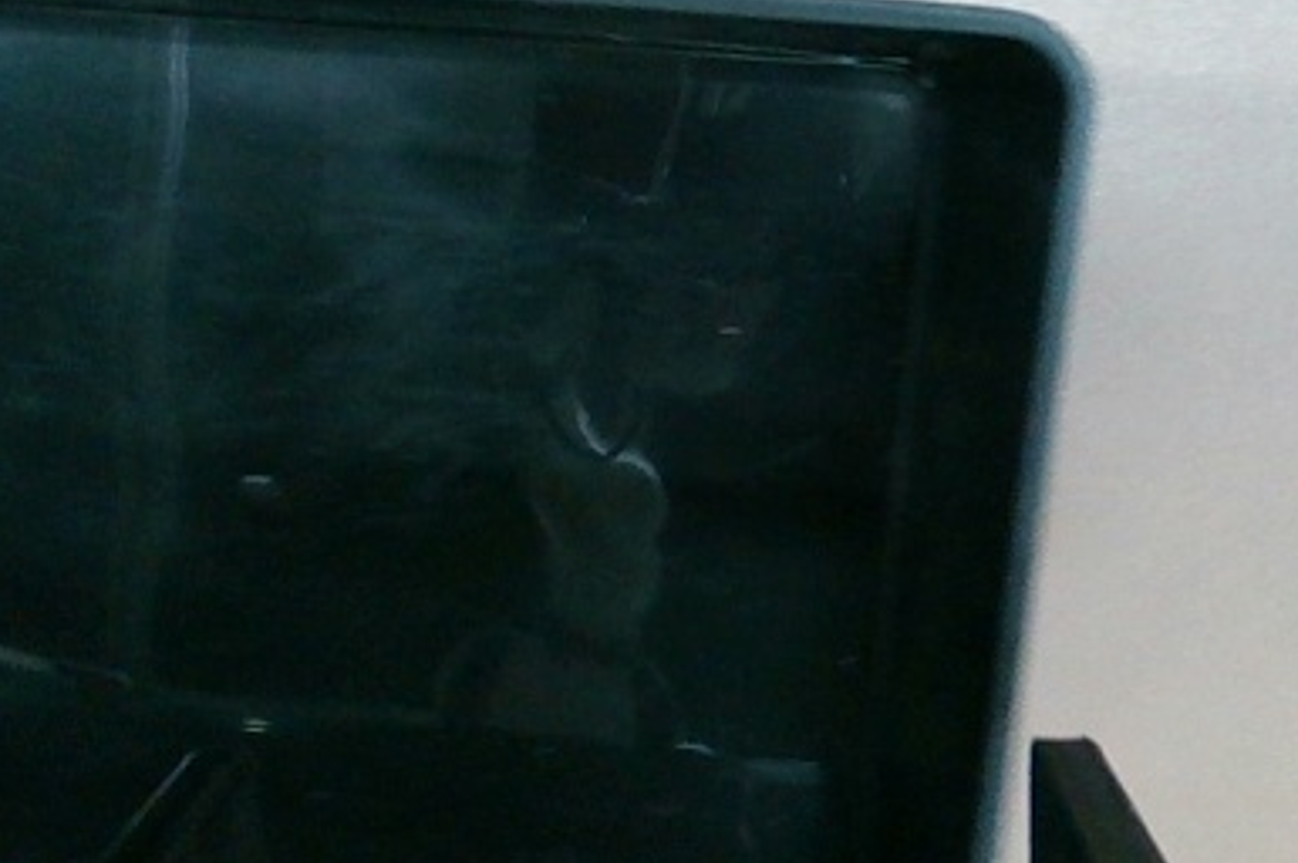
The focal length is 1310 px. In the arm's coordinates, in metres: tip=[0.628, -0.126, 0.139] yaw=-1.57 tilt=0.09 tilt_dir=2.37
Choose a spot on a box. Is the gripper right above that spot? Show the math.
Box: pixel (466, 396)
Going straight down, the gripper lands at: (717, 440)
Error right in the image ≈ -0.058 m
Error up in the image ≈ 0.010 m
Image right, in the arm's axes = (cos(yaw), sin(yaw)) = (cos(-1.57), sin(-1.57)) = (0.001, -1.000)
Image up, in the arm's axes = (-sin(yaw), cos(yaw)) = (1.000, 0.001)
Move = error right × image right + error up × image up = -0.058 × (0.001, -1.000) + 0.010 × (1.000, 0.001) = (0.010, 0.058) m
Target = tip + move = (0.628, -0.126) + (0.010, 0.058) = (0.638, -0.068) m
Length of the move = √(0.010² + 0.058²) = 0.059 m
Lined up (within 0.02 m)? 0.059 ≥ 0.02, so no
